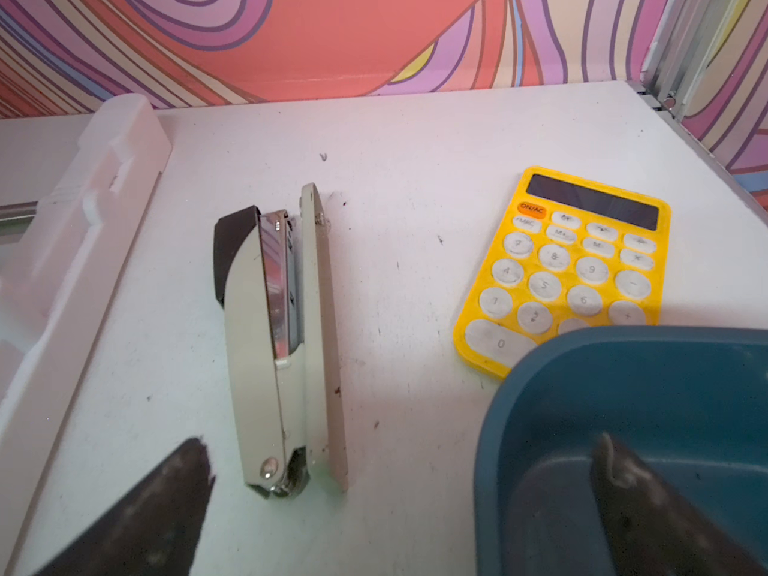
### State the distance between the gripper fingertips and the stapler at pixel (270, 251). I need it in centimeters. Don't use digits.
Fourteen centimetres

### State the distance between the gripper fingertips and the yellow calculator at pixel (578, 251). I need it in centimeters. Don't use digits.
Seventeen centimetres

